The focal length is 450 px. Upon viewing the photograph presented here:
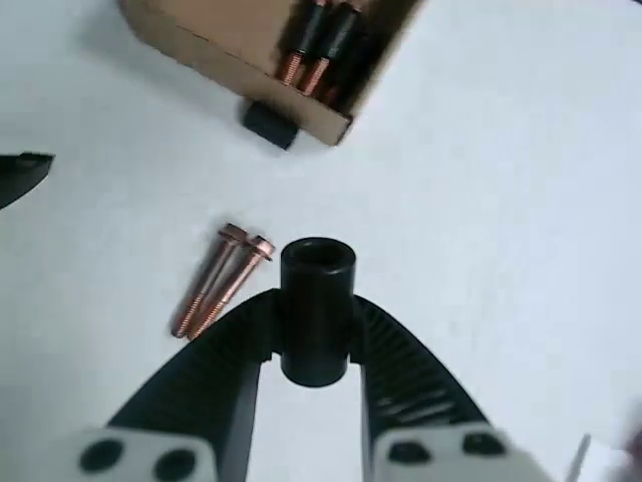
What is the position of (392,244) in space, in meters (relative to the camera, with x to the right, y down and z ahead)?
(0.040, 0.002, 0.288)

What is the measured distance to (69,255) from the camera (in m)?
0.259

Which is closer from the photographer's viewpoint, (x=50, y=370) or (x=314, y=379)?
(x=314, y=379)

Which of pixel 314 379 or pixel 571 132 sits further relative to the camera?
pixel 571 132

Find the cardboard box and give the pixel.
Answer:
(192, 50)

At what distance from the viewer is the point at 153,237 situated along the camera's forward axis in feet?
0.874

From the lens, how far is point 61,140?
26.1 cm

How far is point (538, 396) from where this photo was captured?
293mm

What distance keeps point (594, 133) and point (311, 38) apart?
0.675 feet

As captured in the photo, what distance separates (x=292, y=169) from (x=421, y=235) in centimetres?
9.3

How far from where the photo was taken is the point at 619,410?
29.9cm

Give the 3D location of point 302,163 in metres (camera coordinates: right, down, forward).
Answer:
(-0.017, -0.049, 0.284)

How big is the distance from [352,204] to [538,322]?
5.70 inches

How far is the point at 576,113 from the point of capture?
316mm

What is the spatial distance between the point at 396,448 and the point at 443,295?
0.731 feet

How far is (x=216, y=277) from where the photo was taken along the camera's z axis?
0.269 metres

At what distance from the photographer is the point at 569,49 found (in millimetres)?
321
